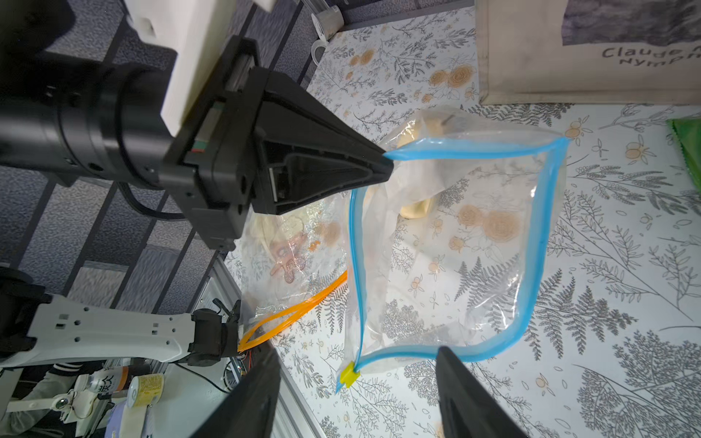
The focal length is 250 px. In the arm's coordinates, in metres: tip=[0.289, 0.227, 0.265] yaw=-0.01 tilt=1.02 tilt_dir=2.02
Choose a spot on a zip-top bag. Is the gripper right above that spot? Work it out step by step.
Zip-top bag: at (474, 265)
Going straight down, the gripper lands at: (485, 343)
Error right in the picture ≈ 0.004 m
Error up in the picture ≈ 0.084 m
Picture right, in the arm's axes = (cos(yaw), sin(yaw)) = (cos(-0.01), sin(-0.01)) = (1.000, -0.010)
Picture up, in the arm's axes = (-sin(yaw), cos(yaw)) = (0.010, 1.000)
Move = error right × picture right + error up × picture up = 0.004 × (1.000, -0.010) + 0.084 × (0.010, 1.000) = (0.005, 0.084) m
New position = tip + move = (0.289, 0.227) + (0.005, 0.084) = (0.294, 0.311) m
Distance to move = √(0.005² + 0.084²) = 0.084 m
Lined up (within 0.02 m)? 0.084 ≥ 0.02, so no
